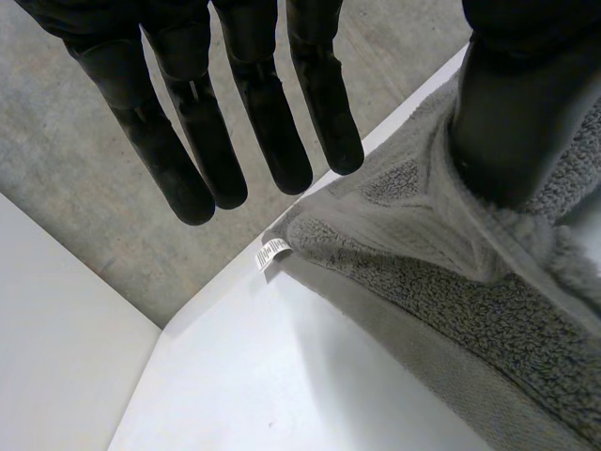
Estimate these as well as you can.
What distance is the point at (x=60, y=290) from the camera at (cm)?
49.9 cm

which one closer to camera, the point at (x=2, y=340) or the point at (x=250, y=203)?
the point at (x=2, y=340)

The point at (x=105, y=345) and the point at (x=271, y=178): distance (cm)?
34.2 cm

the point at (x=105, y=345) vs the point at (x=271, y=178), which is further away
the point at (x=271, y=178)

Depth of the point at (x=183, y=394) from the viewer (cm)?
34.0 cm

How far is the point at (x=250, y=203) to the point at (x=11, y=194) (cm)?
36.3 cm

